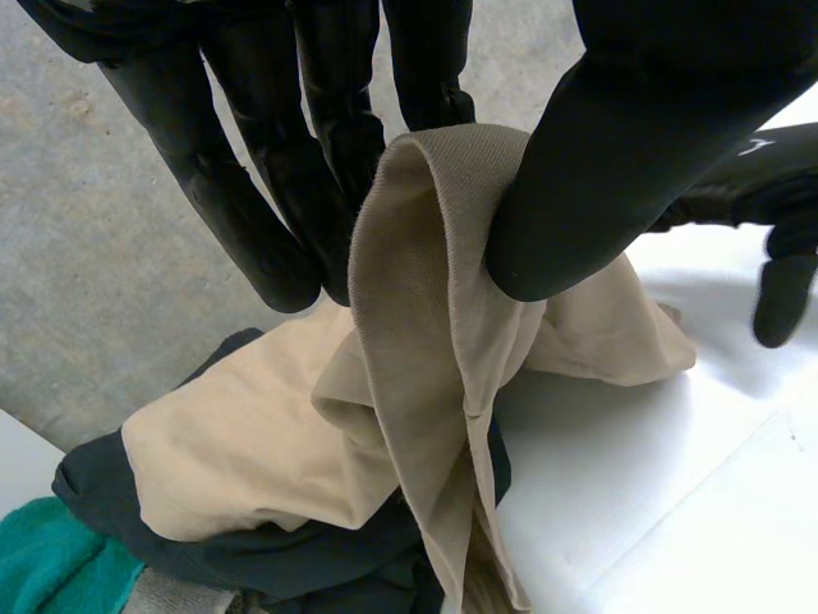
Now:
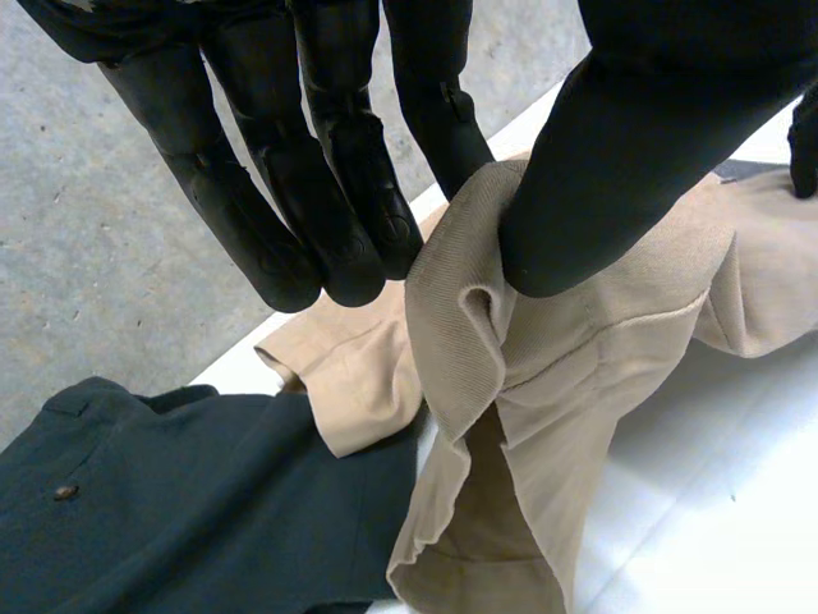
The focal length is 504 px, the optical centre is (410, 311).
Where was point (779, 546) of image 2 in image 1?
out of view
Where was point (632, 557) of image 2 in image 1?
[710, 476]
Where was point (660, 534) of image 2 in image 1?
[733, 461]
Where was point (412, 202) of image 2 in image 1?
hidden
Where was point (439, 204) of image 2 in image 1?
hidden
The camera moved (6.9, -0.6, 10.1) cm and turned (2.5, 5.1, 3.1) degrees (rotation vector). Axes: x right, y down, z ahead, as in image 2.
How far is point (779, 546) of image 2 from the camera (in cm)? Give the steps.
Match in image 1: out of view, so can't triangulate
Depth by eye ≈ 22.3 cm
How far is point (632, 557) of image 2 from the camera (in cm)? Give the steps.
Match in image 1: (710, 476)
Lens distortion: small
Corrected for the turn = (710, 476) rotated by (-2.5, -5.1, -3.1) degrees = (664, 477)
Parallax in y = 477 - 557 = -80 px
Pixels from centre = 477 - 311 = 166 px
Depth = (focal length * move down - pixels from centre * move ahead) / parallax = (504 * (-0.6) - 166 * 10.1) / (-80) = (-302.4 - 1676.6) / (-80) = -1979 / (-80) = 24.7 cm
